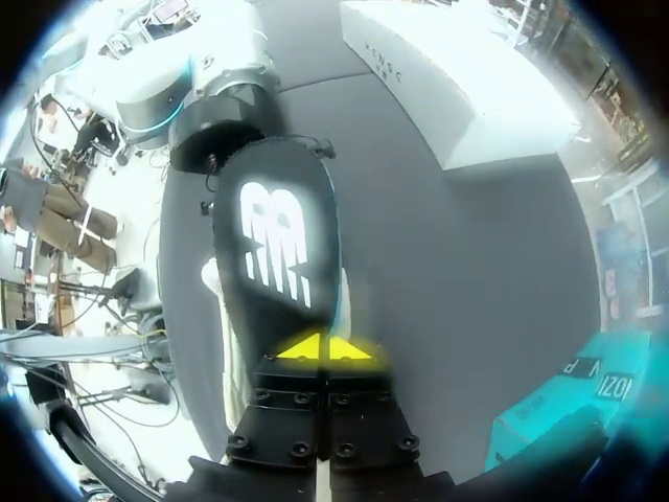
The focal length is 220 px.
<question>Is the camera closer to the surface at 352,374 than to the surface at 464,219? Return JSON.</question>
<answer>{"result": true}</answer>
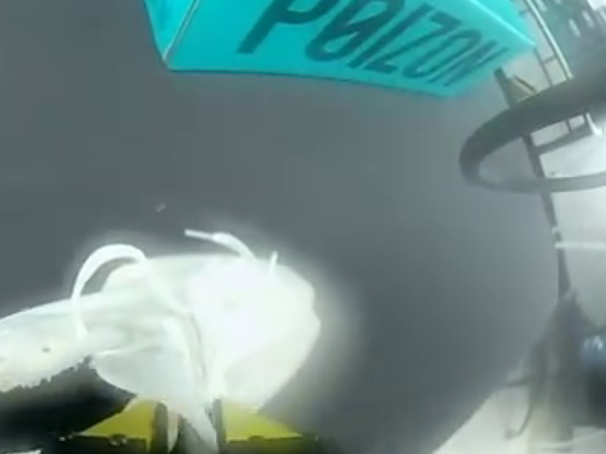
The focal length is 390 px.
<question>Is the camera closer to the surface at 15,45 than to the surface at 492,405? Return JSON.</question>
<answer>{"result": true}</answer>
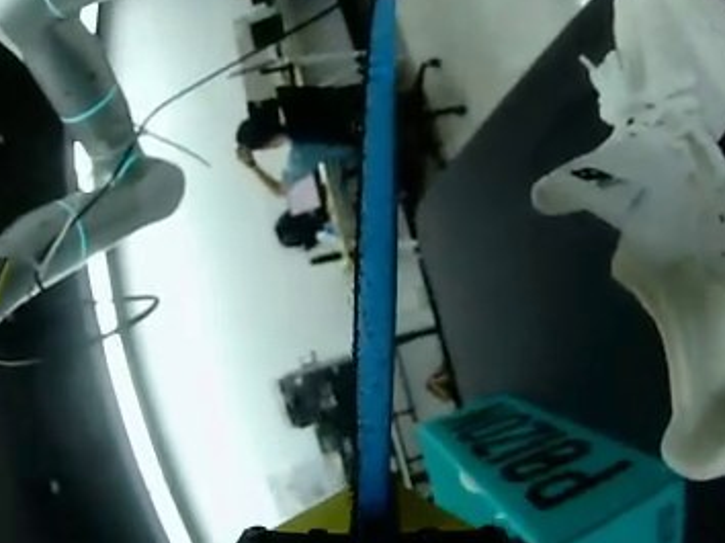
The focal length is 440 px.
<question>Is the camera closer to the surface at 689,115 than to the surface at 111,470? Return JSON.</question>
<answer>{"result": true}</answer>
